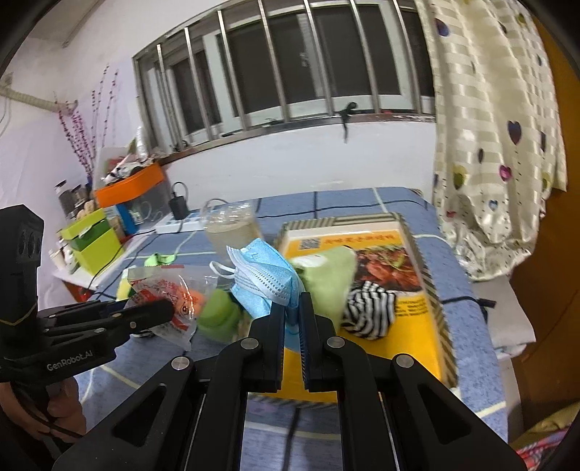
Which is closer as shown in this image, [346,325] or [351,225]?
[346,325]

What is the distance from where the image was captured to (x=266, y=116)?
2.185 feet

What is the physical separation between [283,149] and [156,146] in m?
0.554

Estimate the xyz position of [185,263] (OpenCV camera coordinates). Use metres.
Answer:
(-0.224, 0.045, 0.448)

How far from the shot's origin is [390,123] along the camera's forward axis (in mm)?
545

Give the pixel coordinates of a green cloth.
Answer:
(326, 275)

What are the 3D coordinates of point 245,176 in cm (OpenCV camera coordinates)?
(-14.7, -23.0, 73.6)

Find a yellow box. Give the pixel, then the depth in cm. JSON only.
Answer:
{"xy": [413, 319], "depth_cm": 22.7}

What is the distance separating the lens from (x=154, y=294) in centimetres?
15.1

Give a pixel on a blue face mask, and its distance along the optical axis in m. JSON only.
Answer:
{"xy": [263, 278], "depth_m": 0.130}

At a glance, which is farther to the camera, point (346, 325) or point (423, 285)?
point (423, 285)

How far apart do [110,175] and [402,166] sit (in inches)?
38.22

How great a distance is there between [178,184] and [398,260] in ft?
2.731

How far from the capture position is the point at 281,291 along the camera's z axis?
0.120m

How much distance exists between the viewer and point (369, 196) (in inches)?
21.33

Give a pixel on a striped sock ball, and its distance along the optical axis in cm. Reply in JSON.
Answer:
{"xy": [368, 311], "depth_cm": 22.1}

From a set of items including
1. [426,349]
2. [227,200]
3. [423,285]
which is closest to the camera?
[426,349]

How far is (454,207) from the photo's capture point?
568 mm

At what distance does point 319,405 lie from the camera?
156 mm

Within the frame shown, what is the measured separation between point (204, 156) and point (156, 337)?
0.649 meters

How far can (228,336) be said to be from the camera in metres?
0.252
